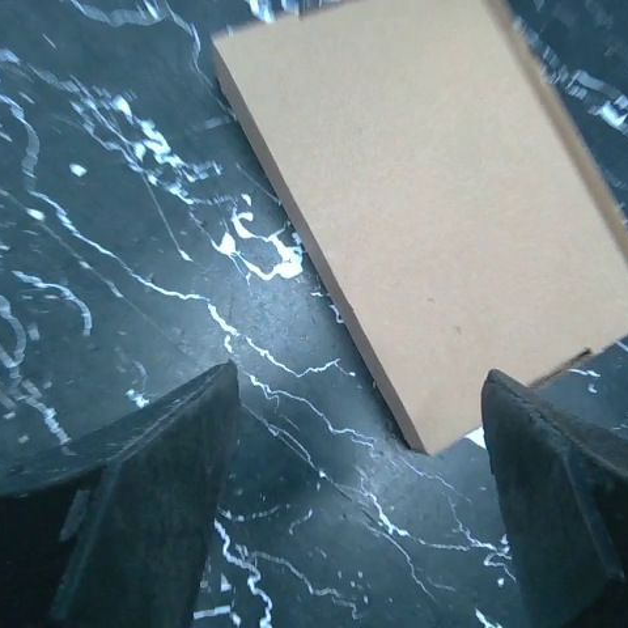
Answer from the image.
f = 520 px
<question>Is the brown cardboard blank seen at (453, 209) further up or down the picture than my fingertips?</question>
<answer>up</answer>
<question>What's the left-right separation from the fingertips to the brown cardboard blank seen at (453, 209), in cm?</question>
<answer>4.1 cm right</answer>
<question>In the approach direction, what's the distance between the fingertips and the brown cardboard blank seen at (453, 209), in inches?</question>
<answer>4.0 in</answer>
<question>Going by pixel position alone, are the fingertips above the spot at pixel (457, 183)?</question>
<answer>no</answer>
